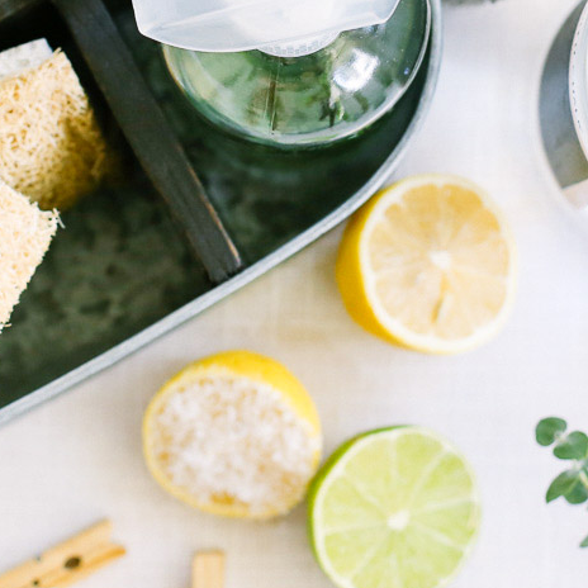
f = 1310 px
Q: Give me the depth of the lemon half located at (x=428, y=265).
1: 18.3 in 2: 9.9 in
A: 1: 18.3 in
Q: How much distance separates the camera from the lemon half with salt located at (x=233, y=436)?
1: 8.7 in 2: 38.4 in 3: 18.3 in 4: 80.5 in
A: 3: 18.3 in
Q: What's the camera depth reading for the spot at pixel (x=25, y=352)?
1: 12.1 in 2: 18.2 in
A: 2: 18.2 in
Q: is the spot at pixel (x=415, y=208) further away than 40 in from cam
1: No 2: Yes
A: 1: No
Q: Find the depth of the spot at pixel (x=469, y=378).
1: 3.4 in 2: 19.3 in 3: 10.8 in 4: 6.0 in
A: 2: 19.3 in
Q: Please estimate how far the lemon half with salt located at (x=233, y=436) lies from the lemon half located at (x=428, y=265).
1: 3.6 in 2: 7.9 in 3: 17.2 in
A: 1: 3.6 in
Q: the depth at the spot at pixel (x=383, y=287)?
1: 184.4 in 2: 39.2 in 3: 18.1 in 4: 85.0 in
A: 3: 18.1 in
